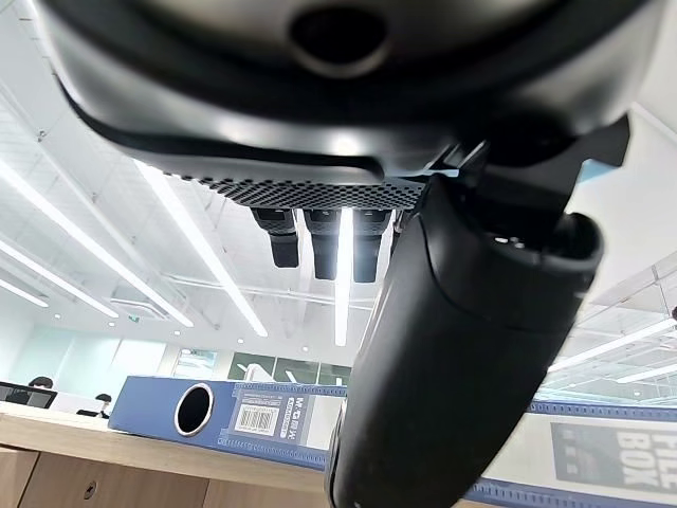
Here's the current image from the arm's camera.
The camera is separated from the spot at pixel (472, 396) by 6.1cm.
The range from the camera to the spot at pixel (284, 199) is 9.2cm.
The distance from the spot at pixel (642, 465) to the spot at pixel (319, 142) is 15.6cm.
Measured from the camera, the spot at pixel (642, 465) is 11.5cm away.
